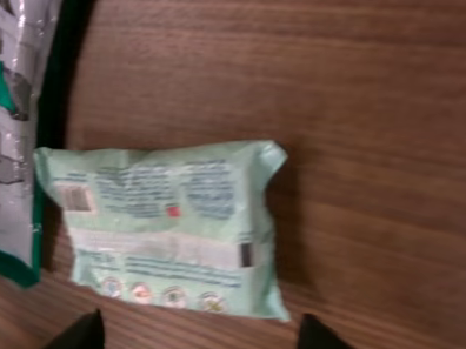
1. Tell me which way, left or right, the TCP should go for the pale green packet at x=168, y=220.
left
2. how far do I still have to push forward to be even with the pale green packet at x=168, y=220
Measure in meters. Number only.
0.073
